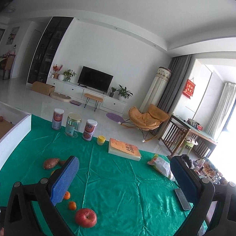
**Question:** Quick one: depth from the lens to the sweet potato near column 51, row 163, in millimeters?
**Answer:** around 352 mm

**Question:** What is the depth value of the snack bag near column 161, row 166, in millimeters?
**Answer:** around 603 mm

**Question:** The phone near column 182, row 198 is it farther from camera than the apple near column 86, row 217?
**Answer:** yep

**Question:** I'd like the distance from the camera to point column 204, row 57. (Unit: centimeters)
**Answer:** around 165.9 cm

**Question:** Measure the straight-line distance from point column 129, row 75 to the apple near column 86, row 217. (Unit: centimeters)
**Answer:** around 309.0 cm

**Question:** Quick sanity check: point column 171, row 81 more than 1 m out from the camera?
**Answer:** yep

